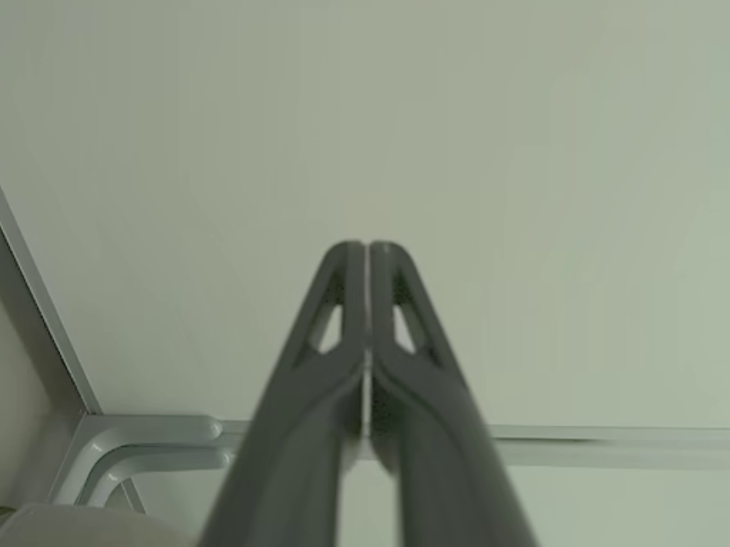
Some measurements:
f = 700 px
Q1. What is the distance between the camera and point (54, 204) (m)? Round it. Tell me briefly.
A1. Approximately 0.68 m.

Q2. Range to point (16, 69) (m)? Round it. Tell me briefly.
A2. Maybe 0.59 m.

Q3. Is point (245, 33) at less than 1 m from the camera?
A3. Yes.

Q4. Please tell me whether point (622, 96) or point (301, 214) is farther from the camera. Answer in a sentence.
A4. Point (301, 214) is deeper.

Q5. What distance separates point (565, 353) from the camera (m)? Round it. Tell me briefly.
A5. Maybe 0.76 m.

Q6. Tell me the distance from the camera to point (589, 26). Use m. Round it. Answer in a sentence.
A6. I'd estimate 0.53 m.

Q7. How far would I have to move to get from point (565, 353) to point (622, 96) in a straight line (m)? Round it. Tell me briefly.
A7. Just about 0.30 m.

